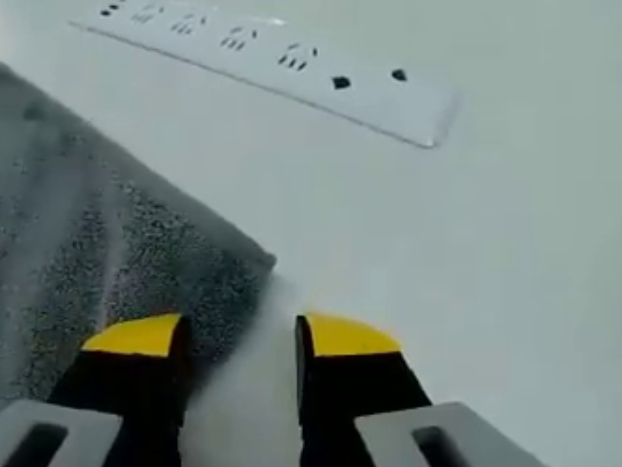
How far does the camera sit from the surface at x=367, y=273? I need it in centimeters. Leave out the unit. 15.0
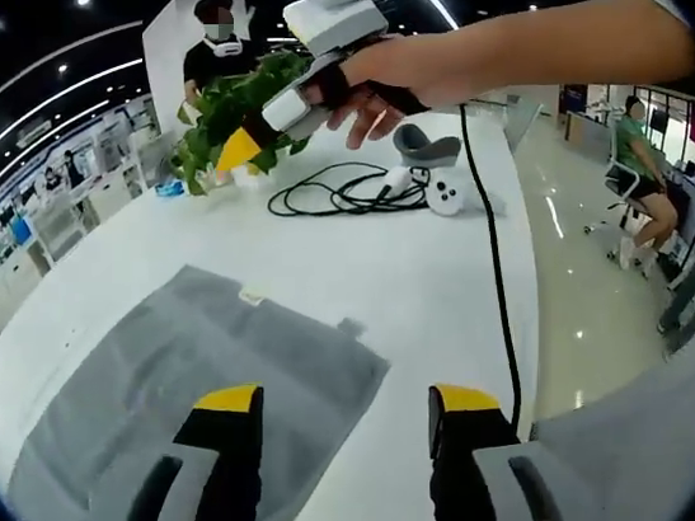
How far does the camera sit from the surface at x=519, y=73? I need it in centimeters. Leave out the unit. 12.0
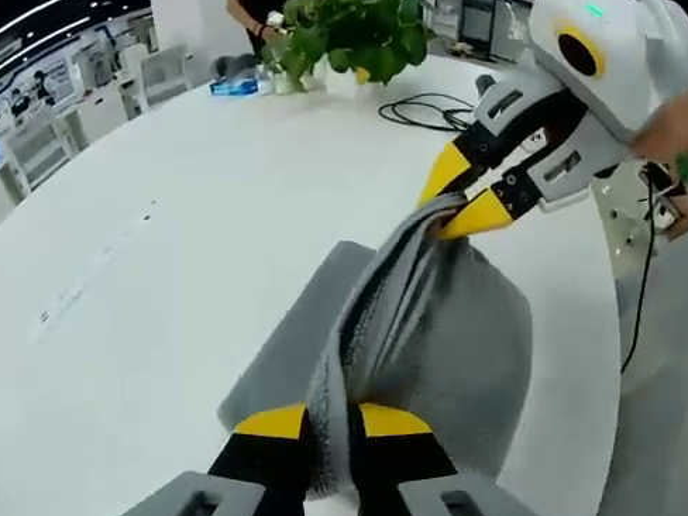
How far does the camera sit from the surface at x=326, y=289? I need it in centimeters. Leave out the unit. 25.5
